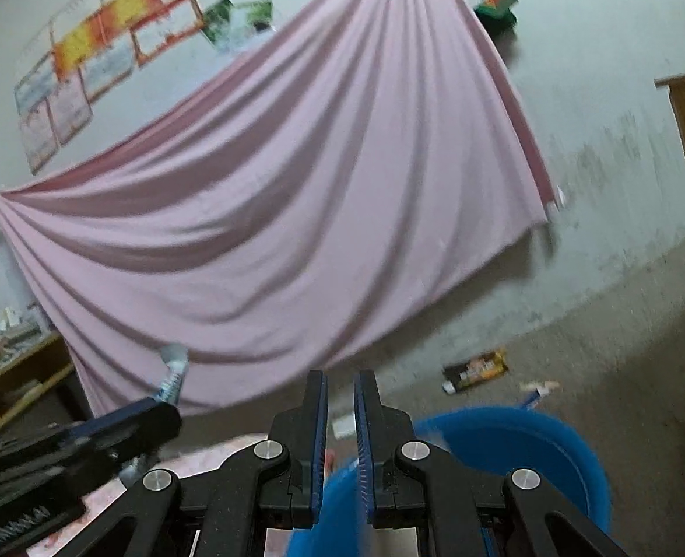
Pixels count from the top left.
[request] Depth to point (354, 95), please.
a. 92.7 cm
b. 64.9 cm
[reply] a
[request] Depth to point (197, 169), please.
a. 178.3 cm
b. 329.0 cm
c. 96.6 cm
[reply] c
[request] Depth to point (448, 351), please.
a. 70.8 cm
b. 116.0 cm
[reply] b
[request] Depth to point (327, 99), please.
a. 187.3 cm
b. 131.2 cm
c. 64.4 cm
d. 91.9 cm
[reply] d
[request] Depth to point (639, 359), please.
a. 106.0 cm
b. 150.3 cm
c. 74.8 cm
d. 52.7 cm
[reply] c
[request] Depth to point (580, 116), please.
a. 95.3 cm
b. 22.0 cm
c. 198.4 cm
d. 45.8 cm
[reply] a
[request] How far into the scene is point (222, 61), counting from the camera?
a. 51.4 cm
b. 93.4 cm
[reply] b
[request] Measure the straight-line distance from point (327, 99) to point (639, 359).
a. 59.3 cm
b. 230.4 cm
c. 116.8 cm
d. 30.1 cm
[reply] c
